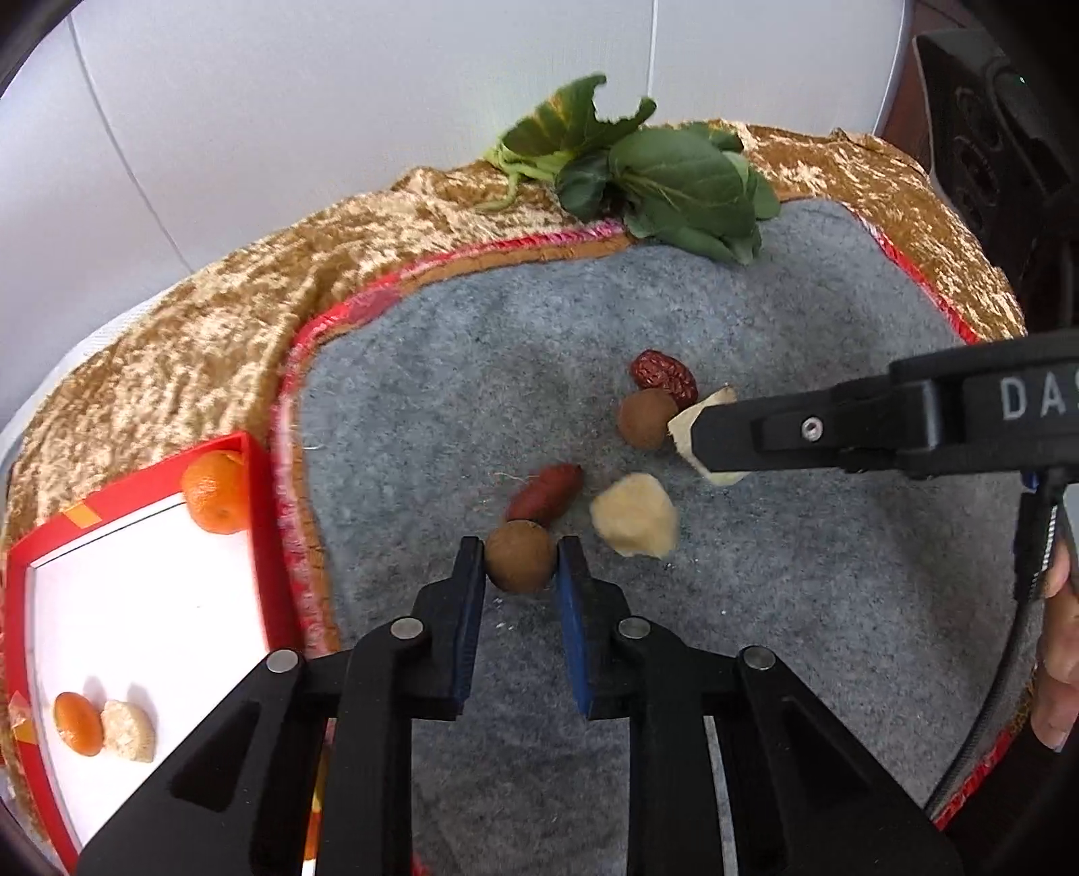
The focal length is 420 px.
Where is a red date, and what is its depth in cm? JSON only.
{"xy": [545, 494], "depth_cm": 13.6}
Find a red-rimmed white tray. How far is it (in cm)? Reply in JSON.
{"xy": [264, 513], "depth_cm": 12.7}
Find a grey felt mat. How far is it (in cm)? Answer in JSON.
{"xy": [776, 324], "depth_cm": 16.9}
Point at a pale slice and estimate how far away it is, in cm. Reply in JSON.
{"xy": [636, 516], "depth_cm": 13.4}
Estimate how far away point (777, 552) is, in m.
0.128
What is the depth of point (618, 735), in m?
0.105
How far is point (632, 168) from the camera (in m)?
0.147
